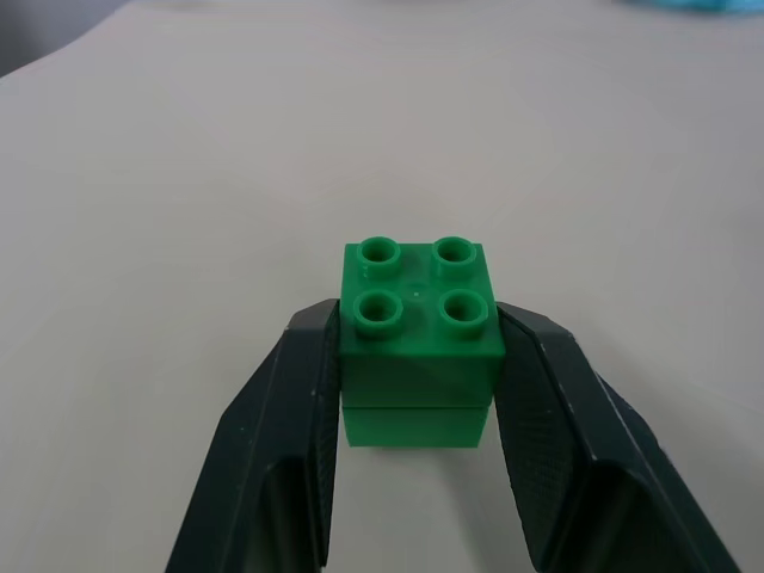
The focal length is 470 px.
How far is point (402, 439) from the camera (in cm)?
10.0
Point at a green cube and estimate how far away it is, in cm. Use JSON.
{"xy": [417, 339], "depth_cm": 8.7}
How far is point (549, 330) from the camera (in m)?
0.078
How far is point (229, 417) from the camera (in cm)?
6.5
